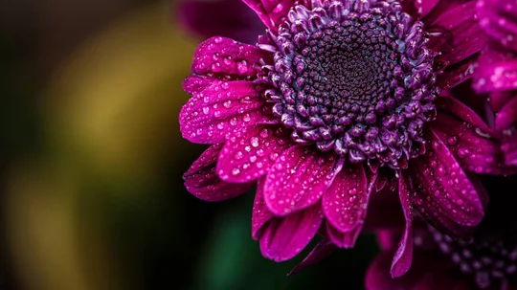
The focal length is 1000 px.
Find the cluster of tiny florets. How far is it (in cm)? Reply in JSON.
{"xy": [353, 78], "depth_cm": 13.5}
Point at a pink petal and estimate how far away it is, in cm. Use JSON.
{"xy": [444, 190], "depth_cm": 12.5}
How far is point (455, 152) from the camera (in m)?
0.13
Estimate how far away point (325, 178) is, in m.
0.13
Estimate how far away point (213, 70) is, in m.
0.13
